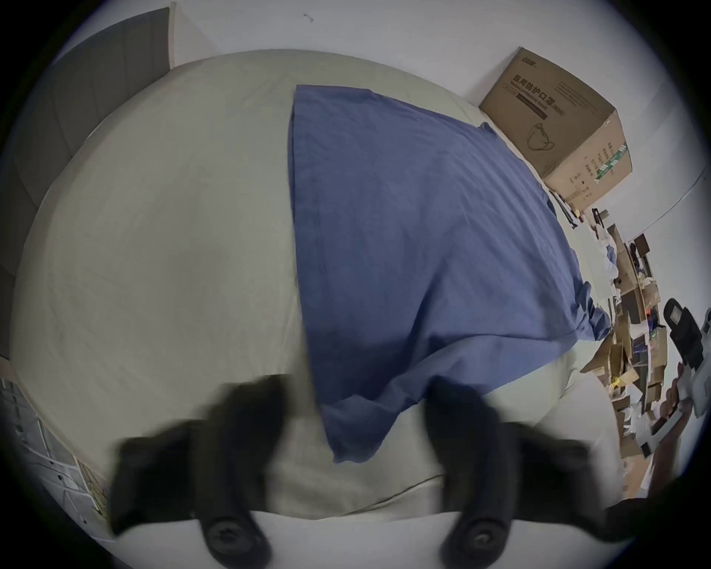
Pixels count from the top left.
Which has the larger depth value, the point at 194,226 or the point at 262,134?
Comparing the point at 262,134 and the point at 194,226, the more distant object is the point at 262,134.
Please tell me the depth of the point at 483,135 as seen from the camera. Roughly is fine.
The distance from the camera to the point at 483,135 is 37 cm.
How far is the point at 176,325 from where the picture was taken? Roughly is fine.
Judging by eye, the point at 176,325 is 10 cm from the camera.
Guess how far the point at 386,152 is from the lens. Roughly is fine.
The point at 386,152 has a depth from the camera of 22 cm.
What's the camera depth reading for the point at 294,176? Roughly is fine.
Judging by eye, the point at 294,176 is 17 cm from the camera.
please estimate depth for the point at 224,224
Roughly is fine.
The picture puts the point at 224,224 at a depth of 13 cm.
